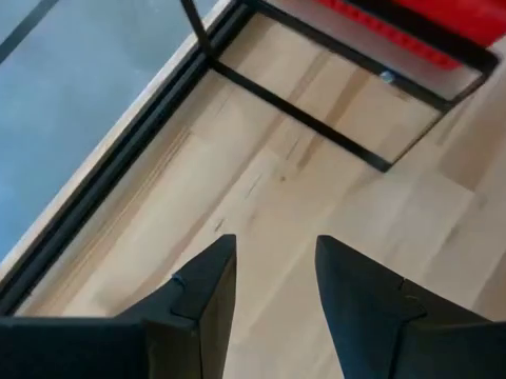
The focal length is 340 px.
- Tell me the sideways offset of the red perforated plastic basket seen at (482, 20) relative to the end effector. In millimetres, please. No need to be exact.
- From here, 80 millimeters to the right.
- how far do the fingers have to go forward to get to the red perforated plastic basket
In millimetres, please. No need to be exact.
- 51 millimeters or so.
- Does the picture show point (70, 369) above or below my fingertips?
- Point (70, 369) appears below the fingertips in the picture.
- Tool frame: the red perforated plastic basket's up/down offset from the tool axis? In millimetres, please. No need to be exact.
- 74 millimeters up relative to the gripper axis.
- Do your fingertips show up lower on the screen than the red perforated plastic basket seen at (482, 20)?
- Yes.
